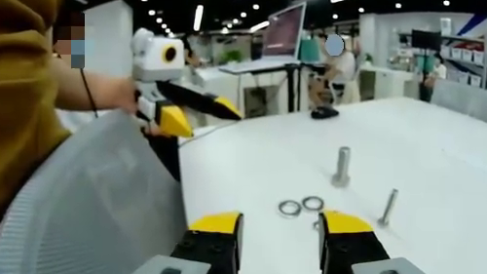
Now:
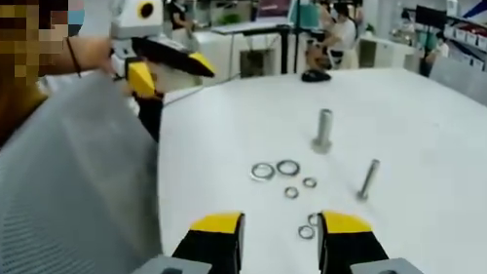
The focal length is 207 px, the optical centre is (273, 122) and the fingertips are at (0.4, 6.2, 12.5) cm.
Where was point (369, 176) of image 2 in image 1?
[389, 205]
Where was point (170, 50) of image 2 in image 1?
[194, 94]
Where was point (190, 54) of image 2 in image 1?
[215, 98]
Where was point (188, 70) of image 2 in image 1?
[215, 115]
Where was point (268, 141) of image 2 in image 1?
[287, 178]
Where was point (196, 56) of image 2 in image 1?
[221, 100]
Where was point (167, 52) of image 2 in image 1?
[190, 95]
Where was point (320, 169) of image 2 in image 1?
[342, 202]
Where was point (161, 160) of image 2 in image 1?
[186, 199]
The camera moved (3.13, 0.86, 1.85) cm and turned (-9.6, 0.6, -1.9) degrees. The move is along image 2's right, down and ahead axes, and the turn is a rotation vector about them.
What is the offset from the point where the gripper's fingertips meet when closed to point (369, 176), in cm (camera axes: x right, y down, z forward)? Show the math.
Same point in image 1: (389, 205)
Lens distortion: too large to triangulate
Depth ≈ 21.1 cm
Right of the camera ≈ 10.9 cm
Down from the camera ≈ 6.2 cm
Offset = (right, down, depth) − fingertips = (10.9, 6.2, 21.1) − (0.4, 6.2, 12.5) = (10.5, 0.0, 8.6) cm
Between the fingers? no
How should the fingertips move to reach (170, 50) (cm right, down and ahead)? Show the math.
Same point in image 1: (194, 94)
Lens distortion: too large to triangulate
Depth ≈ 25.5 cm
Right of the camera ≈ -14.6 cm
Down from the camera ≈ -10.2 cm
Offset = (right, down, depth) − fingertips = (-14.6, -10.2, 25.5) − (0.4, 6.2, 12.5) = (-15.0, -16.4, 13.0) cm
Between the fingers? no
